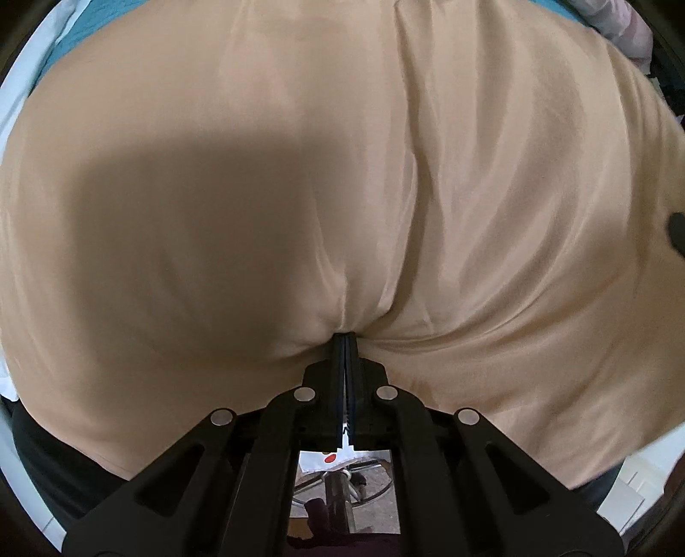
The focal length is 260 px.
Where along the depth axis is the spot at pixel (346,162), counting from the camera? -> 0.10 m
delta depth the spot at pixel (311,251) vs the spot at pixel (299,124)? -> 0.02 m
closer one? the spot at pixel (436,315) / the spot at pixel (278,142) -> the spot at pixel (278,142)
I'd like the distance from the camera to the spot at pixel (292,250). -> 0.11 m
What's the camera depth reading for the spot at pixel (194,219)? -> 0.10 m
